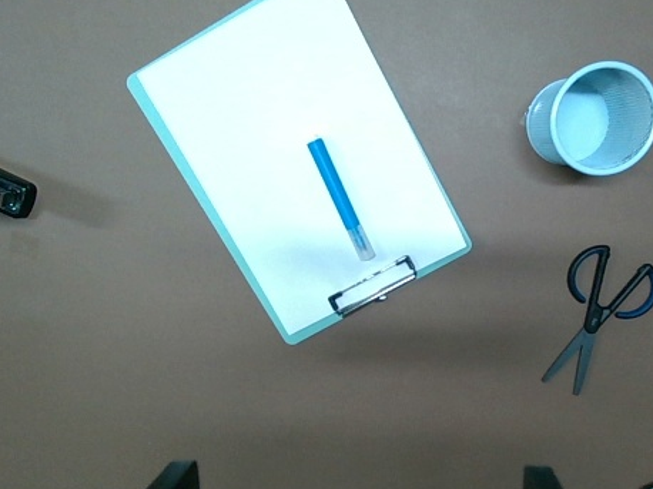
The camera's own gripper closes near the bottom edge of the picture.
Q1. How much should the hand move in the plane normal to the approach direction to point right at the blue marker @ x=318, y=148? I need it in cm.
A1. left: 6.6, up: 14.1

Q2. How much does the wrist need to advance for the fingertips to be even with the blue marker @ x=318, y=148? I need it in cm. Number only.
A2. 38.5

